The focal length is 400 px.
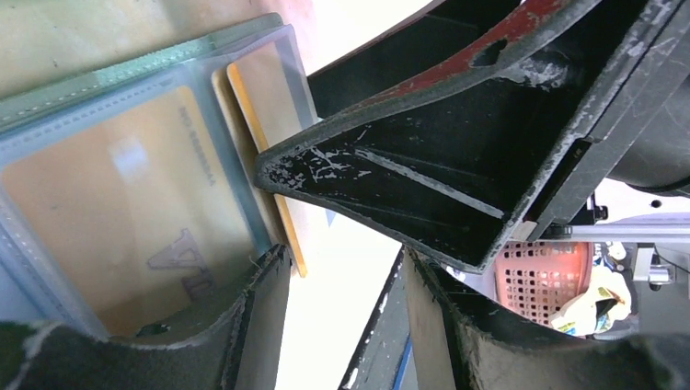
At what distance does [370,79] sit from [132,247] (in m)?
0.113

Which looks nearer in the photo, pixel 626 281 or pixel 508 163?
pixel 508 163

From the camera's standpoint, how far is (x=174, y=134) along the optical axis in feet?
0.386

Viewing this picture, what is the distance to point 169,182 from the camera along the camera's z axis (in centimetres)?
11.8

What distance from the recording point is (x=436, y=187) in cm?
12.0

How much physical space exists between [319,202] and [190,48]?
0.222 feet

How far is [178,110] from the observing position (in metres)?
0.118

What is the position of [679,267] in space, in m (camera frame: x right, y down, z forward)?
(0.749, 0.162, 0.875)

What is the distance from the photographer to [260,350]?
97 millimetres

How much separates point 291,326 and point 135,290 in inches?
3.49

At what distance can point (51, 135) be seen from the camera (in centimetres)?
9.1

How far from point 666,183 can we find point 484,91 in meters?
0.077

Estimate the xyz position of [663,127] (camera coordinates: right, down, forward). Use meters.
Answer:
(0.093, -0.020, 0.114)

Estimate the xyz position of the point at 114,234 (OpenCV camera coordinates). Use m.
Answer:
(-0.061, 0.010, 0.104)

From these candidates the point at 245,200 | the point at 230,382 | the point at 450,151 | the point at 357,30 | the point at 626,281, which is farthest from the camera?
the point at 626,281

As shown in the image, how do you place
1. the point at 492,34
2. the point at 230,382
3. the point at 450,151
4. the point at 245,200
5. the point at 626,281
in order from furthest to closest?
the point at 626,281 > the point at 245,200 > the point at 450,151 > the point at 492,34 > the point at 230,382

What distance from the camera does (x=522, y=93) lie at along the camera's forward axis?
10.6 centimetres

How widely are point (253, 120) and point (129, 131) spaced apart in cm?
4.2

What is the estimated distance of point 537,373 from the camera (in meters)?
0.047

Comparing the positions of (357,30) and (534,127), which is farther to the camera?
(357,30)

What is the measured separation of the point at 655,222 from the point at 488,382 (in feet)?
2.422

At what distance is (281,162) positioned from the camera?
12.9cm

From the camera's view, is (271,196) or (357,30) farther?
(357,30)
